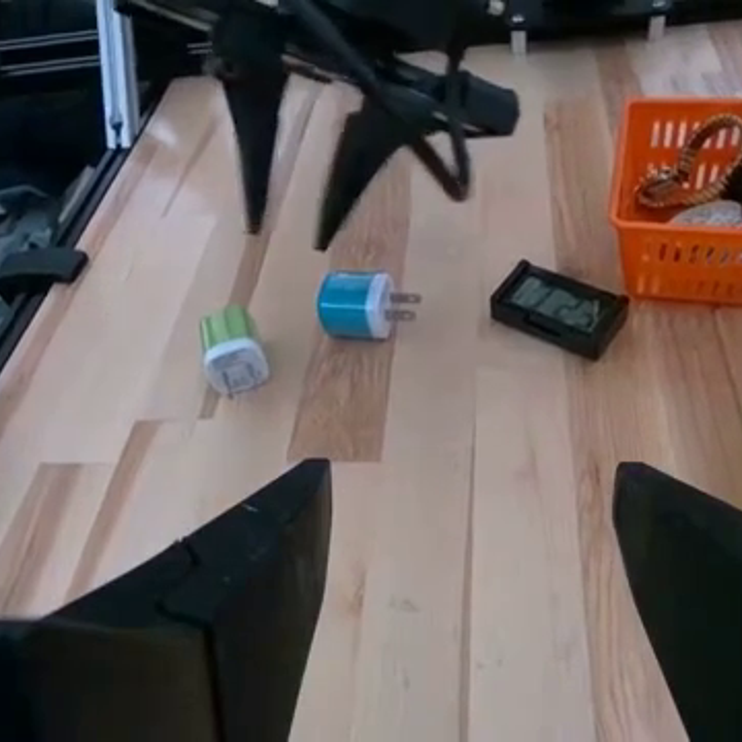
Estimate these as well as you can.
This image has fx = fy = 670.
Length of the small black clock at (555, 308)?
6.5 cm
distance camera the small black clock at (555, 308)
34.2 cm
